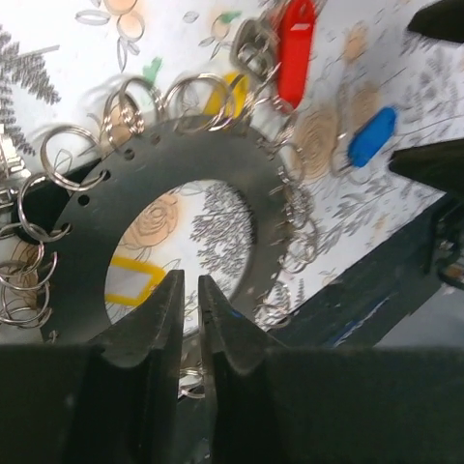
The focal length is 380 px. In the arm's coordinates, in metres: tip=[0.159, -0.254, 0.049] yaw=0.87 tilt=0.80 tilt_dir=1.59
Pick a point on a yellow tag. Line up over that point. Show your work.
Yellow tag: pixel (118, 300)
Where the gripper would land: (151, 256)
Gap right in the picture ≈ -0.017 m
Gap up in the picture ≈ -0.017 m
Picture right, in the arm's axes = (cos(yaw), sin(yaw)) = (cos(0.87), sin(0.87)) = (0.645, 0.764)
Picture up, in the arm's axes = (-sin(yaw), cos(yaw)) = (-0.764, 0.645)
Move = gap right * picture right + gap up * picture up = -0.017 * (0.645, 0.764) + (-0.017) * (-0.764, 0.645) = (0.002, -0.024) m
Goal = tip + move = (0.159, -0.254) + (0.002, -0.024) = (0.161, -0.278) m
Distance to move = sqrt(0.002^2 + (-0.024)^2) = 0.024 m
Lined up before the move (within 0.02 m)? 0.024 >= 0.02, so no
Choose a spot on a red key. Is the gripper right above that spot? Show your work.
Red key: pixel (296, 29)
Where the gripper would land: (151, 256)
Gap right in the picture ≈ 0.068 m
Gap up in the picture ≈ 0.094 m
Picture right, in the arm's axes = (cos(yaw), sin(yaw)) = (cos(0.87), sin(0.87)) = (0.645, 0.764)
Picture up, in the arm's axes = (-sin(yaw), cos(yaw)) = (-0.764, 0.645)
Move = gap right * picture right + gap up * picture up = 0.068 * (0.645, 0.764) + 0.094 * (-0.764, 0.645) = (-0.028, 0.113) m
Goal = tip + move = (0.159, -0.254) + (-0.028, 0.113) = (0.131, -0.141) m
Distance to move = sqrt((-0.028)^2 + 0.113^2) = 0.116 m
Lined up (within 0.02 m)? 0.116 >= 0.02, so no
